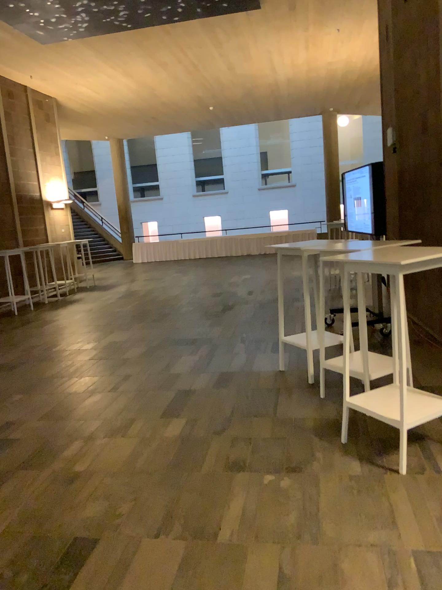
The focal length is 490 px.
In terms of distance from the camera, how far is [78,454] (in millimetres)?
3227

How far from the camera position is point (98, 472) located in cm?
296

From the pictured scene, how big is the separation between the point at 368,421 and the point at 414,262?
4.30 ft

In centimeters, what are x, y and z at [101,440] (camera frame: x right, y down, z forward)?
(-83, 106, 341)

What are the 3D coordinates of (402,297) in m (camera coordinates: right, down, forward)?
(1.10, 0.05, 2.93)

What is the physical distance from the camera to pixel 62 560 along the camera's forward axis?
7.23 feet

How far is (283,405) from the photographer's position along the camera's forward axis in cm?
375

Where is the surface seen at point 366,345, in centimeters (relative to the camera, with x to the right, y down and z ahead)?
(103, 40, 345)

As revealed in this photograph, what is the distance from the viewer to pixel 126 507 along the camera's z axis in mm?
2572

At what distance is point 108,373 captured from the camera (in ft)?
16.0

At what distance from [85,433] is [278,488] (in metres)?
1.58

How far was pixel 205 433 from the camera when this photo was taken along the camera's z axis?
3383mm

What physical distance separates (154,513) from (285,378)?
83.3 inches

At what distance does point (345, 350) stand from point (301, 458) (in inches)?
35.7

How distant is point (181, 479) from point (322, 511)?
0.83 meters

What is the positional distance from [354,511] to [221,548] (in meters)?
0.67

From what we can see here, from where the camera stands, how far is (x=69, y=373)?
495 cm

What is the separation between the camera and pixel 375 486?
101 inches
